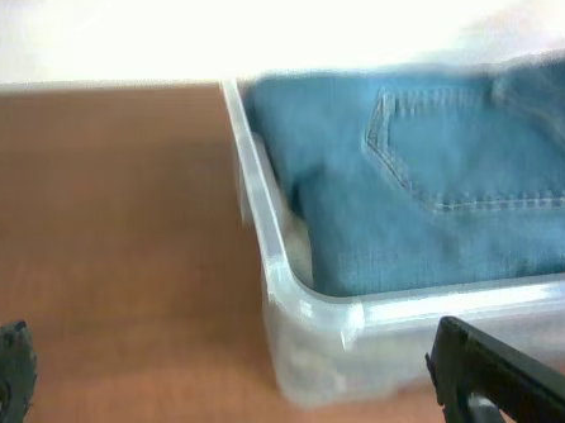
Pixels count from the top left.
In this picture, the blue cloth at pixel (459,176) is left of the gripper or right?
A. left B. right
B
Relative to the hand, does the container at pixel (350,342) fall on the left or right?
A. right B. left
A
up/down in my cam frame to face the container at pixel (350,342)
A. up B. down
B
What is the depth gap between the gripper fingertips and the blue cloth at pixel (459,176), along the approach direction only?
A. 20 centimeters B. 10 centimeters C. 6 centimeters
A
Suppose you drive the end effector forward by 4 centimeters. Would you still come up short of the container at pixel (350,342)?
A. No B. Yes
B
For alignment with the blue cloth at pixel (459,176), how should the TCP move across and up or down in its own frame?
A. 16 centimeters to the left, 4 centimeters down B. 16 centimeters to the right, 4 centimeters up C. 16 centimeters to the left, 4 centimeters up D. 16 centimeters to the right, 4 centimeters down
D
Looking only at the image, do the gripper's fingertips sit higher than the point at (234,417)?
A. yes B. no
A
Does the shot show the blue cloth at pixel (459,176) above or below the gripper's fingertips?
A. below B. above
B
